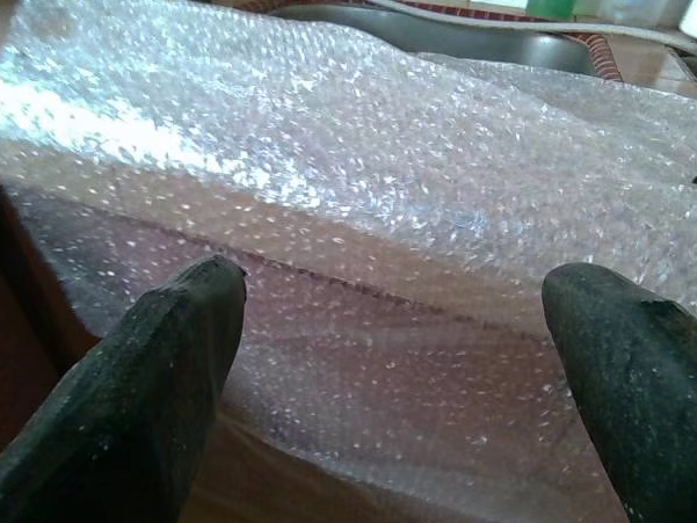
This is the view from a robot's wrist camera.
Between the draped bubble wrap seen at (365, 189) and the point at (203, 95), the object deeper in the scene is the point at (203, 95).
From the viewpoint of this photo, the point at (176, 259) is 309 mm away.
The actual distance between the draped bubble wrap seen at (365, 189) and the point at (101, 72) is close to 192 mm.
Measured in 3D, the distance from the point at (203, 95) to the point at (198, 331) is 226 mm.
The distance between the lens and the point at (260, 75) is 277 mm.
